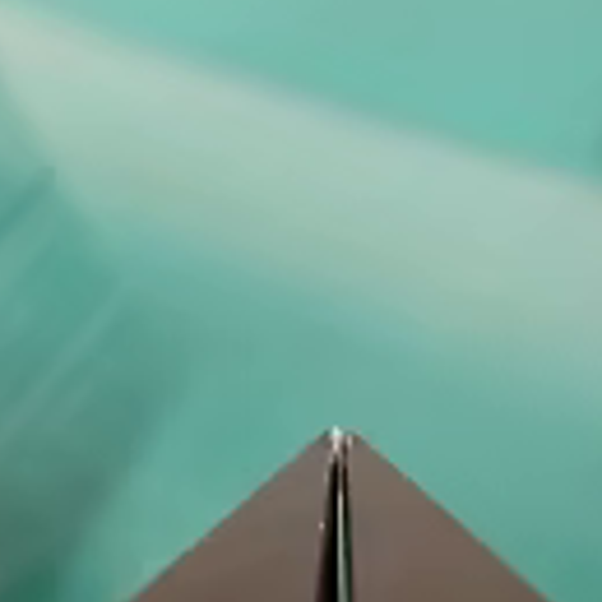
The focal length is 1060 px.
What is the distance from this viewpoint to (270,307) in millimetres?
658

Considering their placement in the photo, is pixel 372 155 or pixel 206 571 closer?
pixel 206 571

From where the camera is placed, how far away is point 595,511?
0.558 metres

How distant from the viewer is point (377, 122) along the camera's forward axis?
0.728m

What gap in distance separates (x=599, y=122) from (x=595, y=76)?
0.136ft

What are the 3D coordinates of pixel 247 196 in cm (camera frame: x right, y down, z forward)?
(-3.6, -7.0, 71.2)

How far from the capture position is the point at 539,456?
22.74 inches

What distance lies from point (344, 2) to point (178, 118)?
0.158 m

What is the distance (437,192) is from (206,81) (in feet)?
0.676

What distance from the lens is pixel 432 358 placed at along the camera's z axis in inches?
24.41

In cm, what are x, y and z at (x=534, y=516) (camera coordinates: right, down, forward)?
(12.3, 11.4, 56.2)

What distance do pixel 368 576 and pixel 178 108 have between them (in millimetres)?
675

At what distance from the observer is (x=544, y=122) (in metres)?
0.702

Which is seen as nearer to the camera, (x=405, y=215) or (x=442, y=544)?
(x=442, y=544)

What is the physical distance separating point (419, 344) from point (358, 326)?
0.039m

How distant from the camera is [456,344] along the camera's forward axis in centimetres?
62.2

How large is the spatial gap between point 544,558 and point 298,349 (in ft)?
0.611

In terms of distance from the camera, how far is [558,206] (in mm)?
664

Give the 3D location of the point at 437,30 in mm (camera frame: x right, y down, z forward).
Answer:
(99, -196, 768)

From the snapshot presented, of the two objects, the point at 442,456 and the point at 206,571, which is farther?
the point at 442,456

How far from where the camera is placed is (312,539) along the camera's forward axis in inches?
5.00
